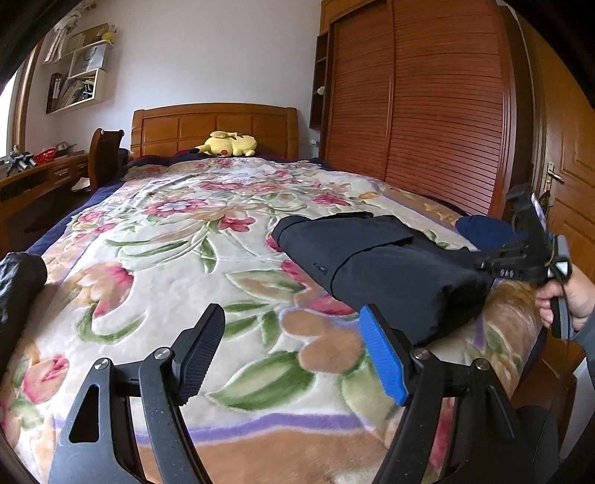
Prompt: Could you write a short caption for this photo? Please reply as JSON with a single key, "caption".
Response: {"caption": "Grippers at work in a bedroom, with dark fabric on a flowery bedspread"}

Prompt: From this vantage point, how far off is the wooden headboard near column 215, row 127, in inches? Roughly is fine.
Response: About 63 inches

Prompt: Of the bed near column 156, row 238 and the yellow plush toy near column 226, row 144, is the latter farther from the camera? Write 1 for yes and 0 for no.
Response: 1

Prompt: how far the slatted wooden wardrobe near column 420, row 104 from the point at column 360, row 153
In inches, please. Roughly is fine.
Response: About 22 inches

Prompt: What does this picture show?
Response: A bedroom seen from behind a black gripper, with a dark folded cloth item on a flower-patterned bed, a yellow plush toy by the wooden headboard, and a hand holding another black gripper device at the right.

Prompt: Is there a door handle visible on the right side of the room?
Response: Yes, there is.

Prompt: Kindly provide the distance between the yellow plush toy near column 226, row 144 and the wooden headboard near column 215, row 127. In inches, please. Roughly is fine.
Response: About 11 inches

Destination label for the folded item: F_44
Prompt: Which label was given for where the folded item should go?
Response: The folded item should go to F_44.

